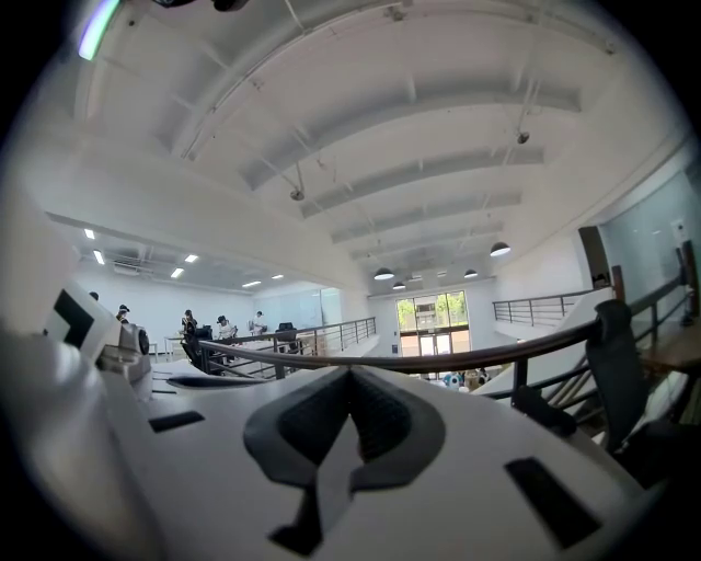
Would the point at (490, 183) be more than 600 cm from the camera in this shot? nope
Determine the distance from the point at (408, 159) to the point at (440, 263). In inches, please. Just about 204 in.
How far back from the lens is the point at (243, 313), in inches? Close to 240 in.
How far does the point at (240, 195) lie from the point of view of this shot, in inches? Its depth is about 93 in.
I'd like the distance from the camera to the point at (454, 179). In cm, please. 302 cm from the camera.
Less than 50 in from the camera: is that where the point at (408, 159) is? nope
